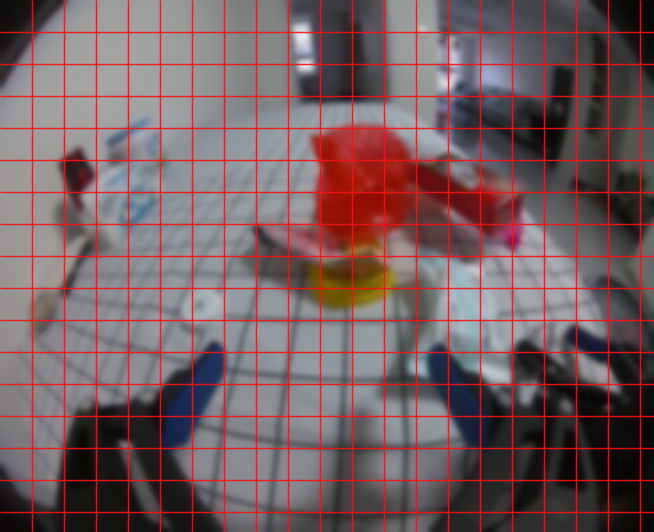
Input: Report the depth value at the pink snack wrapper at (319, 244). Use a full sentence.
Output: The pink snack wrapper at (319, 244) lies at roughly 19.8 cm from the camera.
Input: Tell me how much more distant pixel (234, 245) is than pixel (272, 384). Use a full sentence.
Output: Taking pixel (272, 384) as the reference, pixel (234, 245) is farther away by 10.5 cm.
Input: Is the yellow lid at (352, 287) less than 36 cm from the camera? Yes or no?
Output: yes
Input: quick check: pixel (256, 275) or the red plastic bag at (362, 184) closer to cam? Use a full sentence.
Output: Of the red plastic bag at (362, 184) and pixel (256, 275), the one nearer the lens is the red plastic bag at (362, 184).
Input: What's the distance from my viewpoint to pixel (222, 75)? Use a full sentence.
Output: As far as I can tell, pixel (222, 75) is 96.2 cm from the camera.
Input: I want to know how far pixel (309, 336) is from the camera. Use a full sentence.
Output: Seen from the camera, pixel (309, 336) lies at a depth of 18.0 cm.
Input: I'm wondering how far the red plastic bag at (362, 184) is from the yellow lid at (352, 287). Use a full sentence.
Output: A straight line from the yellow lid at (352, 287) to the red plastic bag at (362, 184) would be 7.6 cm long.
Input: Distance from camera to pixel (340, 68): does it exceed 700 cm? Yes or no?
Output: no
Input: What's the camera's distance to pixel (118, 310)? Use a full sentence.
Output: From the viewpoint of this photo, pixel (118, 310) is 20.7 cm away.
